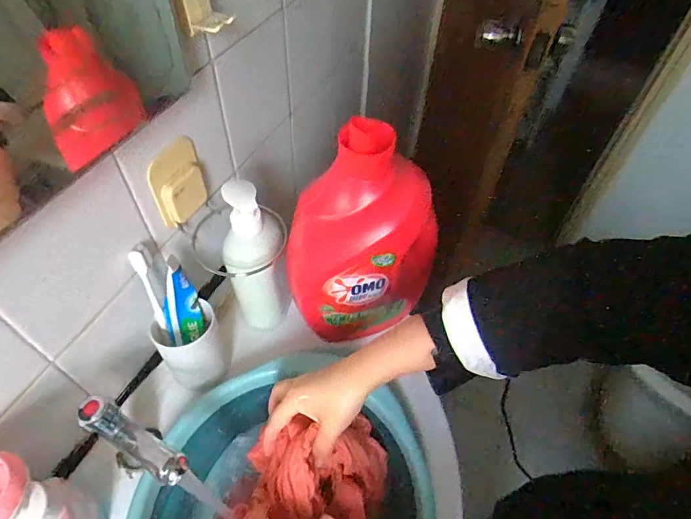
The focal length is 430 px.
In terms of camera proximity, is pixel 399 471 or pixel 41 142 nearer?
pixel 399 471

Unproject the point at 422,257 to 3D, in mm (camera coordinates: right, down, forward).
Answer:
(86, -3, 485)

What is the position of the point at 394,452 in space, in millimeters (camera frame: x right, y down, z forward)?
(55, 217, 490)

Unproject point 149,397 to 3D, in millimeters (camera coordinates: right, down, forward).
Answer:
(-235, 165, 520)

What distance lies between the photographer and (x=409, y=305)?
555 mm

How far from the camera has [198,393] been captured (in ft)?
1.716

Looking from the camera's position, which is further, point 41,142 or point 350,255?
point 41,142

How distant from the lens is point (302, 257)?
47.8cm

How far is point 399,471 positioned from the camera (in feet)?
1.578

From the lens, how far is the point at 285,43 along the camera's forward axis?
0.588 metres

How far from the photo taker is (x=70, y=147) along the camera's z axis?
0.501 meters

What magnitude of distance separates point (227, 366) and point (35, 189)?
33.7 cm

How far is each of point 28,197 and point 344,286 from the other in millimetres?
426

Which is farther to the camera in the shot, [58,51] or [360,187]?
[58,51]

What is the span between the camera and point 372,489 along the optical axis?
1.537 ft

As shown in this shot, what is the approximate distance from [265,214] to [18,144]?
0.322 metres

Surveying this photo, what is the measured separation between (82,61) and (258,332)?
0.371m

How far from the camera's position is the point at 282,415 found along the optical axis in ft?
1.417

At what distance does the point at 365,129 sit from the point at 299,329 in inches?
12.61

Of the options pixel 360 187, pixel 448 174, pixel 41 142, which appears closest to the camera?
pixel 360 187

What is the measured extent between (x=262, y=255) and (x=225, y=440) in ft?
0.735

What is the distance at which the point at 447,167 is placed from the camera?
827 mm

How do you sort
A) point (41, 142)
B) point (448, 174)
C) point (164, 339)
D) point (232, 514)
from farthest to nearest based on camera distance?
point (448, 174) > point (41, 142) > point (164, 339) > point (232, 514)
